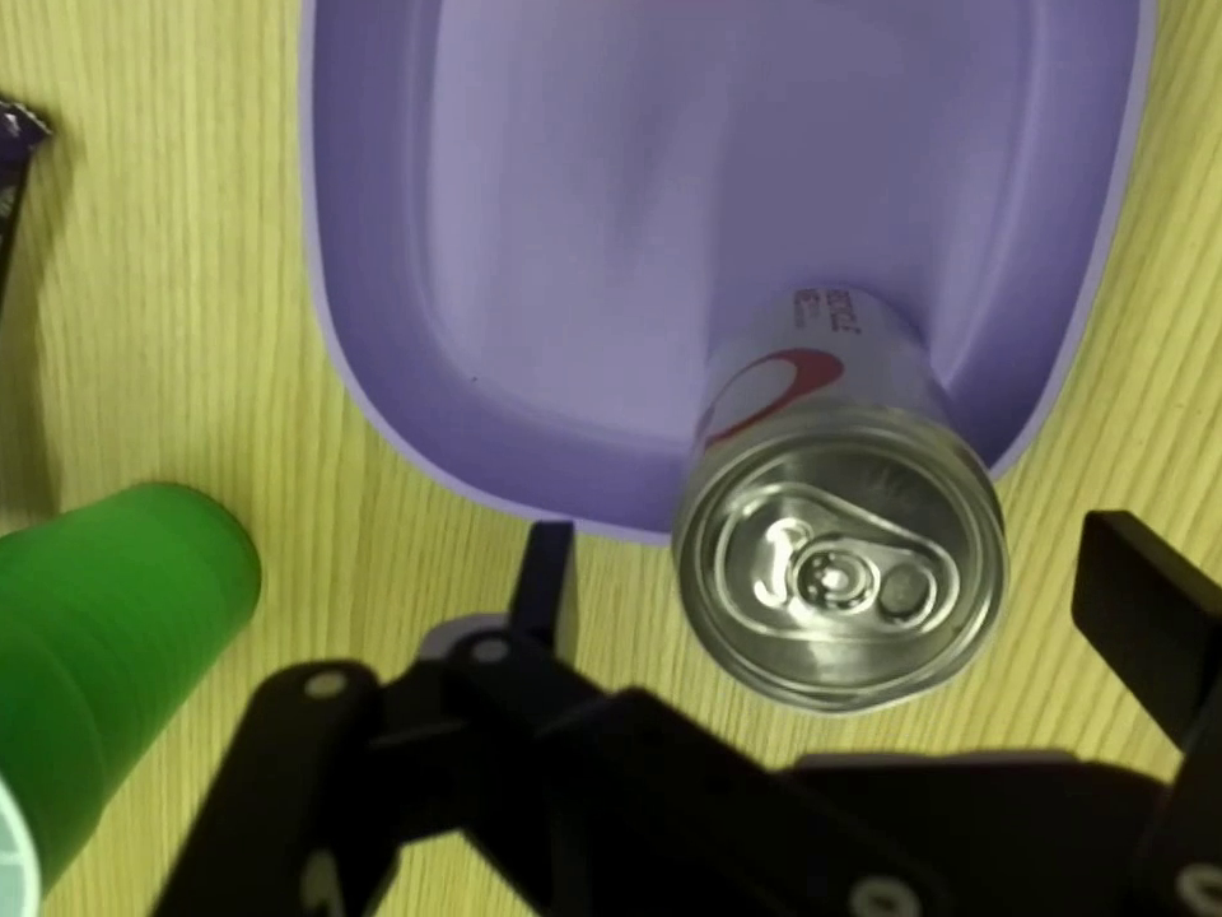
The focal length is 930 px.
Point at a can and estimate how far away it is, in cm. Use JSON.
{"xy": [839, 536], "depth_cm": 14.1}
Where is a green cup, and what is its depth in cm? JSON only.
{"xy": [18, 660], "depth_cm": 19.7}
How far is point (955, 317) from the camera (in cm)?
23.9
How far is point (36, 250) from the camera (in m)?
0.270
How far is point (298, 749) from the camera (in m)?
0.097
